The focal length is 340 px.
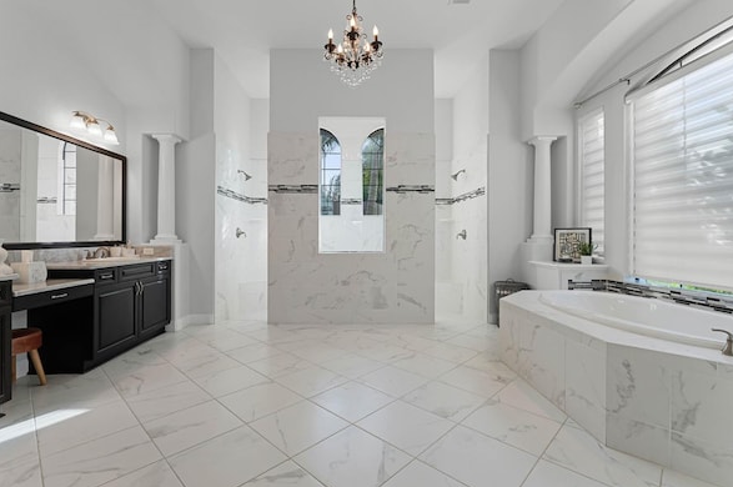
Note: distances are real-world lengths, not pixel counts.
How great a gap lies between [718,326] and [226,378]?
3322 millimetres

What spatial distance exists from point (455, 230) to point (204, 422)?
4.33 meters

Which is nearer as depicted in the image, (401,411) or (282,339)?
(401,411)

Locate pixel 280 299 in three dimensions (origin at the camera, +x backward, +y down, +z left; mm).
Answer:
(-4093, 674, 1053)

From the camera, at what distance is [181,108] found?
3870 mm

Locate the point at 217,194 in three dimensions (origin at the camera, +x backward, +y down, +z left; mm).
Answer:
(-4154, -619, 1862)

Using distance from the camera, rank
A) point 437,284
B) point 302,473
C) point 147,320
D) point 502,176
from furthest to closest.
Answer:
point 437,284 → point 502,176 → point 147,320 → point 302,473

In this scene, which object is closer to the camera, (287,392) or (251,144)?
(287,392)

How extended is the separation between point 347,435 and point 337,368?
3.03ft

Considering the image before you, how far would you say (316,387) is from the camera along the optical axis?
2.39 m

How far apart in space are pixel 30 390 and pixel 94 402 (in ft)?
2.03

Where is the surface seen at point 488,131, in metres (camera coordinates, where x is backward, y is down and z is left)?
(-4.22, -1.40, -1.52)

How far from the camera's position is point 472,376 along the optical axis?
262 cm

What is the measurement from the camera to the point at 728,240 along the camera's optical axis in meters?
2.35

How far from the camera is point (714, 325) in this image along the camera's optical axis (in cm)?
222

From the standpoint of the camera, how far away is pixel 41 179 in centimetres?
271

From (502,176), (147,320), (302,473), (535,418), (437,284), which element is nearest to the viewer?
(302,473)

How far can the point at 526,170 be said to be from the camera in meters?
4.23

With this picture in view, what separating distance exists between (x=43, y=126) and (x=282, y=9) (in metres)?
2.41

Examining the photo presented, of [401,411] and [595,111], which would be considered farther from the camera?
[595,111]

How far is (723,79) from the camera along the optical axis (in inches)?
92.6

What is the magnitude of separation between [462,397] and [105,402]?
2.32 m

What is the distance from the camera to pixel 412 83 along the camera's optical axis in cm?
413
